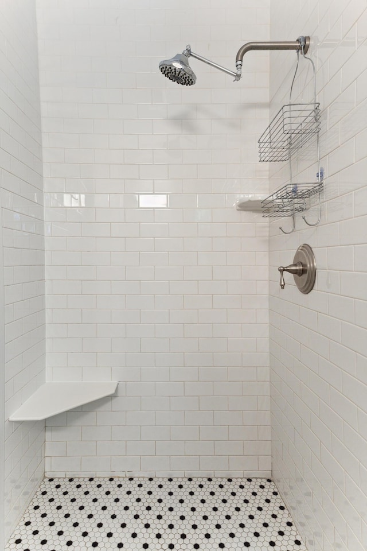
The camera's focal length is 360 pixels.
The span of the wire shower caddy from edge to edge is 0.2 meters.
The real-world length of the wire shower caddy comes to approximately 0.7 meters.
Along its longest axis, the built-in soap ledge @ (x=62, y=398) measures 0.5 meters.
In the real world, the longest dimension of the round escutcheon plate @ (x=307, y=268) is about 0.2 meters.
